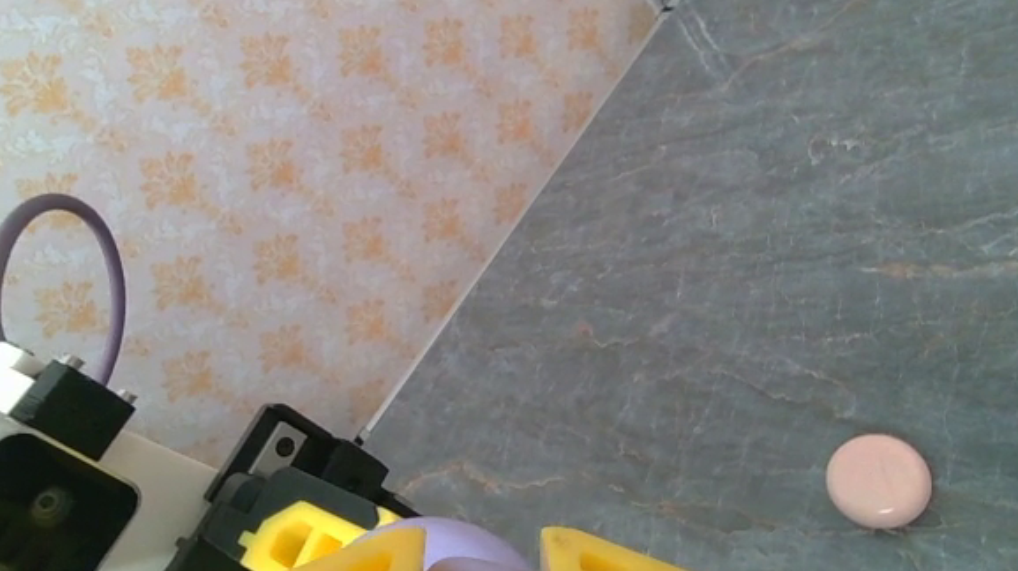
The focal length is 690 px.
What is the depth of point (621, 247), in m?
0.608
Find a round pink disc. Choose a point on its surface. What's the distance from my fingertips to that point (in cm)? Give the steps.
Where the fingertips would meet: at (489, 559), depth ≈ 9.3 cm
Round pink disc: at (877, 478), depth ≈ 35.3 cm
Ahead = object depth − fingertip depth = 35.3 − 9.3 = 26.0 cm
Right of the fingertips ≈ 20.1 cm
Down from the fingertips ≈ 5.7 cm
Distance = √(ahead² + right² + down²) = √(26.0² + 20.1² + 5.7²) = 33.4 cm
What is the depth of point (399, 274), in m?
0.770
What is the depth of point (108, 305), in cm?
63.1
